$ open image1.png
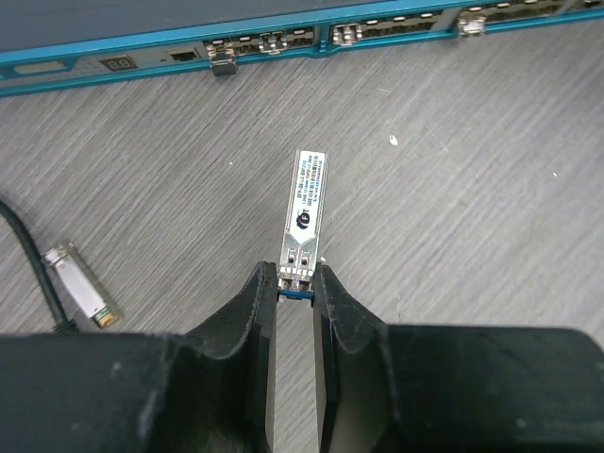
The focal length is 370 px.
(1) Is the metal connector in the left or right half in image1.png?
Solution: left
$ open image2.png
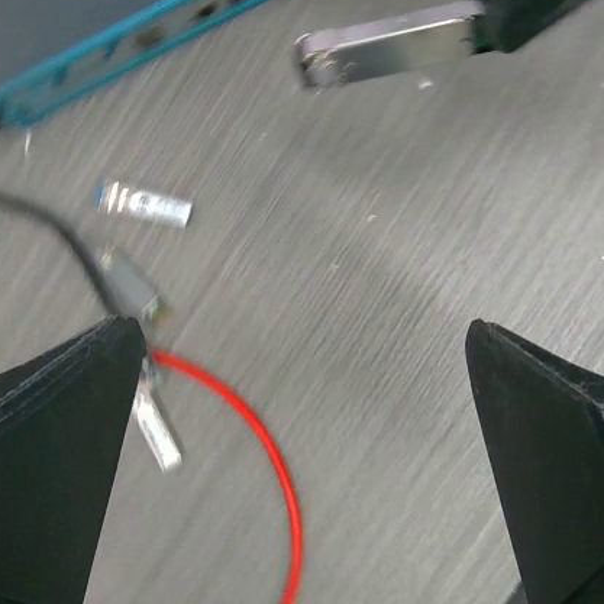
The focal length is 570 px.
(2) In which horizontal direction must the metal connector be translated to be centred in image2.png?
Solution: left
